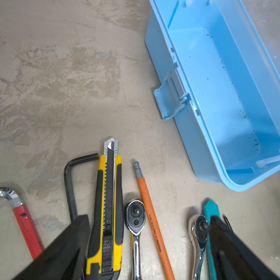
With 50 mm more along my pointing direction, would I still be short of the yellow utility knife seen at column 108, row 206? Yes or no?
Yes
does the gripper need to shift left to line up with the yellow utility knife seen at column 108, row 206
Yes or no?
Yes
